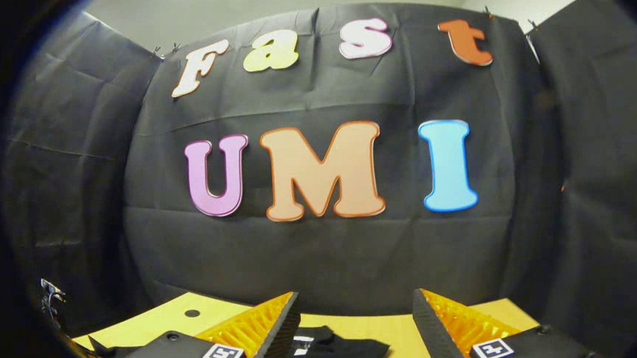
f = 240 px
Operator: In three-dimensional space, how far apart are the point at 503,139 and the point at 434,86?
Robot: That's roughly 11.3 inches.
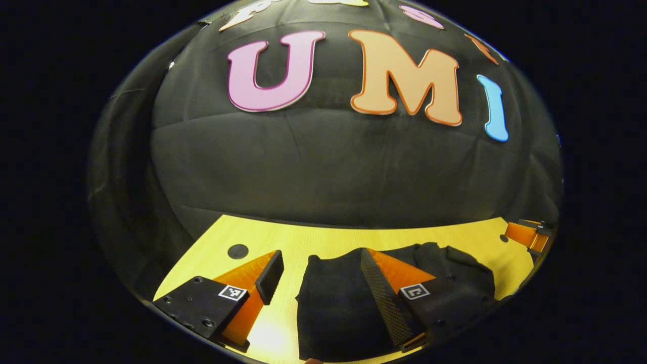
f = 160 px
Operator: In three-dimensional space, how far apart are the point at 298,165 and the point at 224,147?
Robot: That's roughly 9.0 inches.
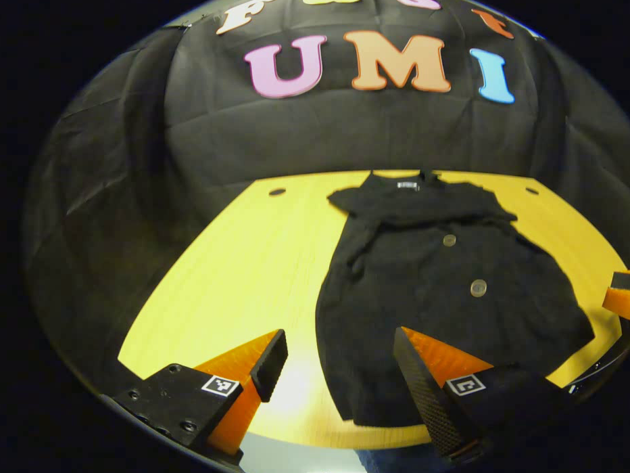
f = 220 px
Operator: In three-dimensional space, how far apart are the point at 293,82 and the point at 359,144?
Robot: That's roughly 13.9 inches.
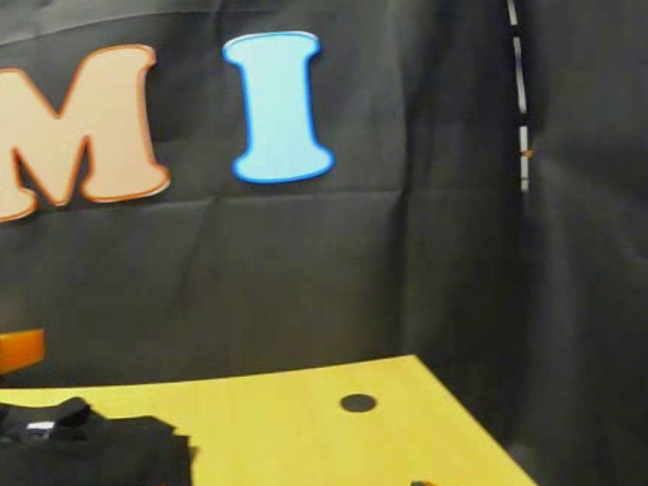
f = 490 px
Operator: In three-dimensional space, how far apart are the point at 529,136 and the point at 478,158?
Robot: That's roughly 7.4 inches.
